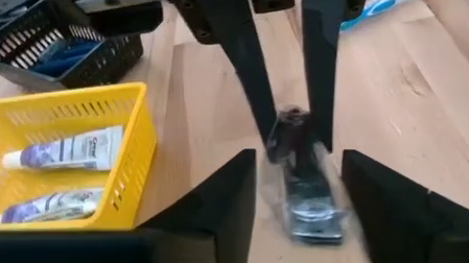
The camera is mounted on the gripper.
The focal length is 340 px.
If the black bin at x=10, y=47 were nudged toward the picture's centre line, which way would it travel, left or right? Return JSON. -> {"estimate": "right"}
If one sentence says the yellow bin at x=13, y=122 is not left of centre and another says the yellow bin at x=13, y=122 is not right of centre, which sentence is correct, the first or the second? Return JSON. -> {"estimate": "the second"}
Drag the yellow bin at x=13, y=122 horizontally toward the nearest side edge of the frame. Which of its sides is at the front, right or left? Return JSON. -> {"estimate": "left"}
